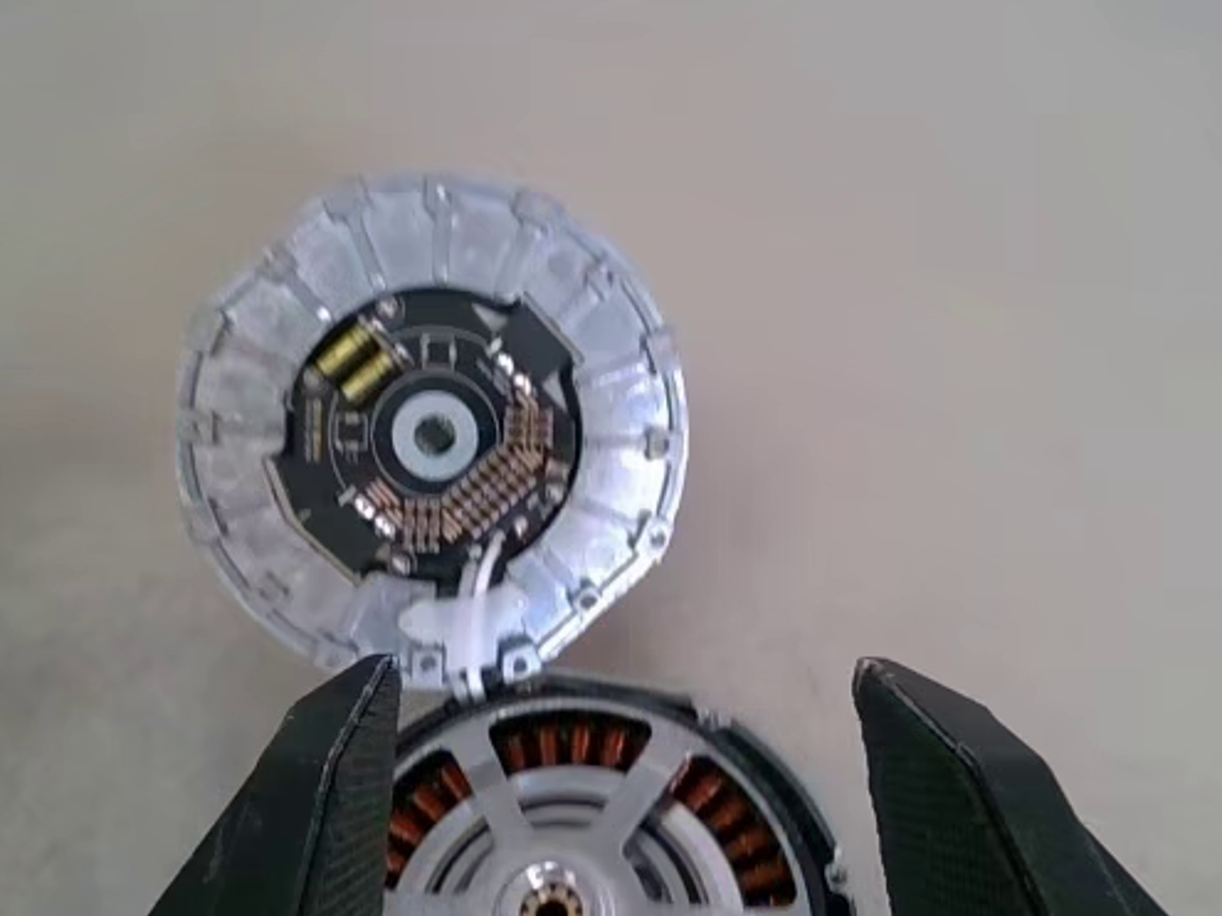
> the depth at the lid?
0.162 m
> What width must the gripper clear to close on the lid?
0.084 m
